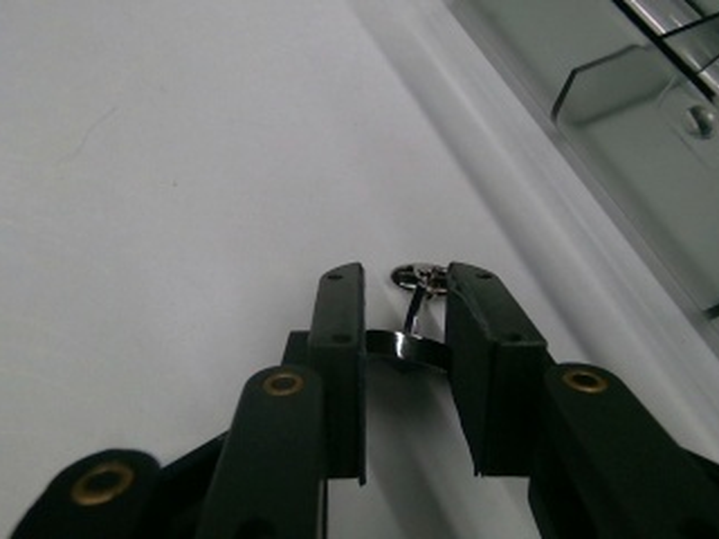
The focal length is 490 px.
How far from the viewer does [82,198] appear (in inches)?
5.03

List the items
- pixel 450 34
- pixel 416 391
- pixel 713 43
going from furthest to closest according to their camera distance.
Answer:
1. pixel 450 34
2. pixel 713 43
3. pixel 416 391

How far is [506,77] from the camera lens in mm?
141

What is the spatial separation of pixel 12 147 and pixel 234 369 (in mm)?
91

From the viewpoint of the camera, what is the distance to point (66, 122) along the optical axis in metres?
0.138

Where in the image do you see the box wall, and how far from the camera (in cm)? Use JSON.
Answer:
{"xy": [610, 212], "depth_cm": 12.3}

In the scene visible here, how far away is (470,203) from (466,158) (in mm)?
14

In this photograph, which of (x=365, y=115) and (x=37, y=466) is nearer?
(x=37, y=466)

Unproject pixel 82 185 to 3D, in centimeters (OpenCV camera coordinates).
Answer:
(-7.3, -2.2, 12.9)

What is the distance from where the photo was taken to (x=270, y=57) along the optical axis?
146 millimetres

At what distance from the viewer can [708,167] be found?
0.126m

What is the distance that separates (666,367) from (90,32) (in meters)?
0.184

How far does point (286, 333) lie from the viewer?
0.371 ft

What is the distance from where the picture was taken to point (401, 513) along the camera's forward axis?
9.9cm

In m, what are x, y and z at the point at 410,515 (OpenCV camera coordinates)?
(0.010, 0.050, 0.099)

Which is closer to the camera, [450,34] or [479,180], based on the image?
[479,180]

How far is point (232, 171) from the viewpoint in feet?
0.428
